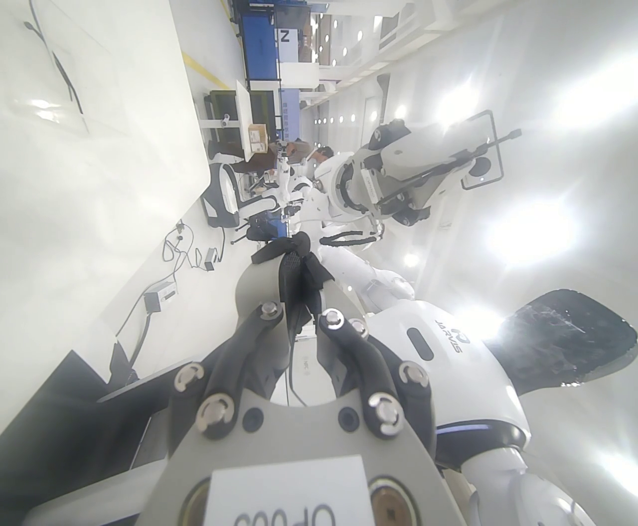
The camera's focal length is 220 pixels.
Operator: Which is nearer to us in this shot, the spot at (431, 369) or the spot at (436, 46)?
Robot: The spot at (431, 369) is closest.
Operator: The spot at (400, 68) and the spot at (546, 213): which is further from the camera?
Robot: The more distant is the spot at (400, 68).
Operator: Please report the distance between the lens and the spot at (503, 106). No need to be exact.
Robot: 11 feet.
